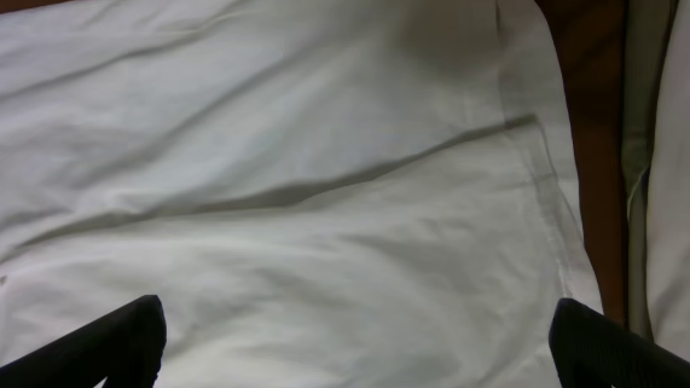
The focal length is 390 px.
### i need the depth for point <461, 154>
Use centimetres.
21.7

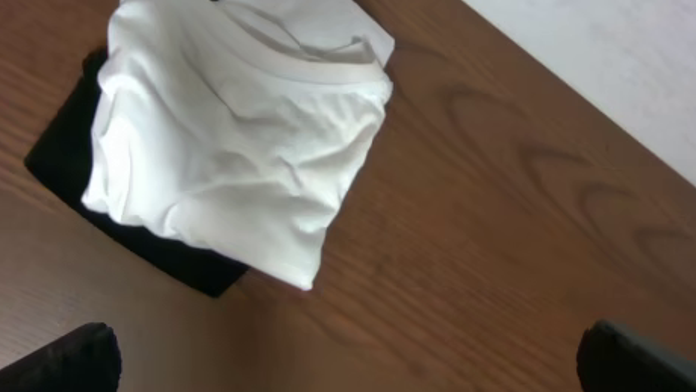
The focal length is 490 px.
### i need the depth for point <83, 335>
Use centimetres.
8.5

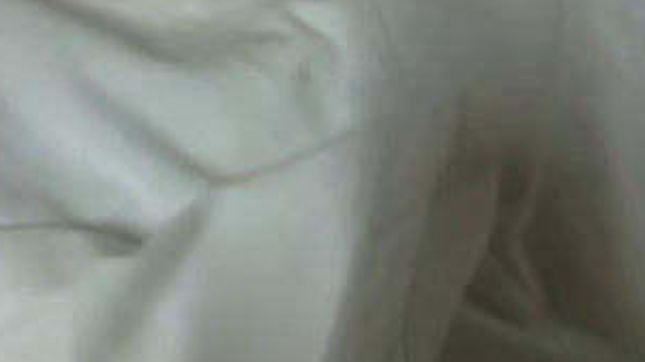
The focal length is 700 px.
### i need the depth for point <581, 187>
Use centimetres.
18.2

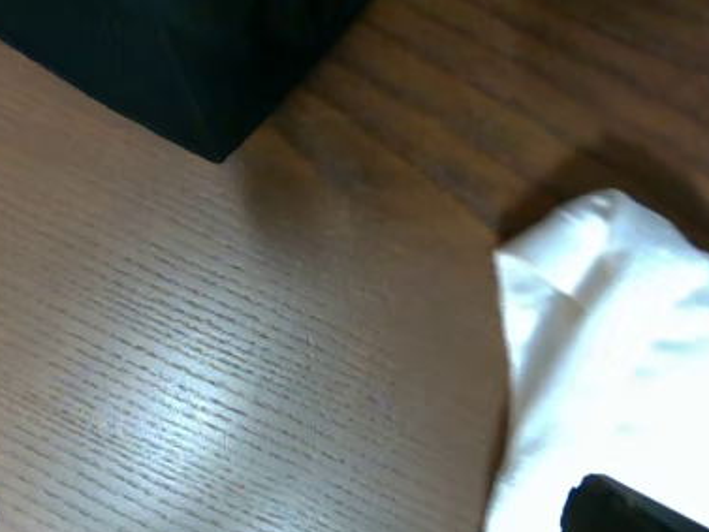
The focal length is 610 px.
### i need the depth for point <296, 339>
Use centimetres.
19.3

